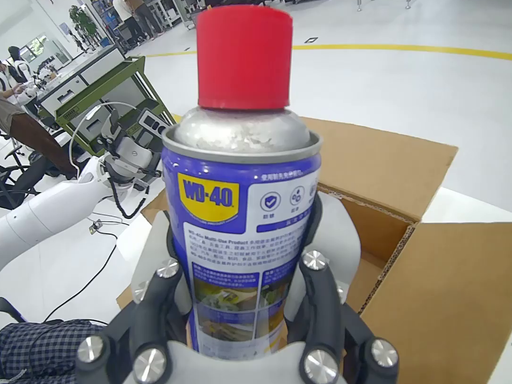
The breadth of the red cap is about 3.0cm.
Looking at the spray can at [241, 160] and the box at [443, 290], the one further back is the box.
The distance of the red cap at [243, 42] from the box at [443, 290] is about 25.2cm.
